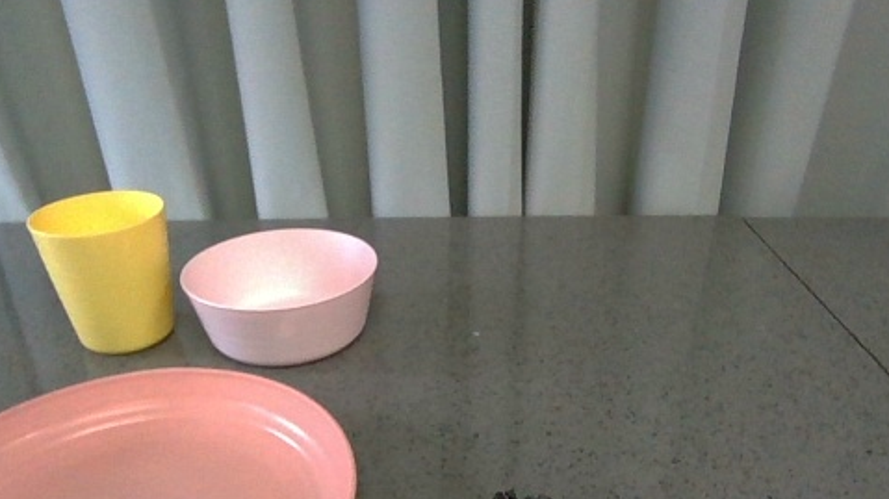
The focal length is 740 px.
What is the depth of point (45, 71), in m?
0.62
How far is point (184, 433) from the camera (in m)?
0.37
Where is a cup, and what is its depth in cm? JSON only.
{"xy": [103, 242], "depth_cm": 40.8}
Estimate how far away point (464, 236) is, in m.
0.61
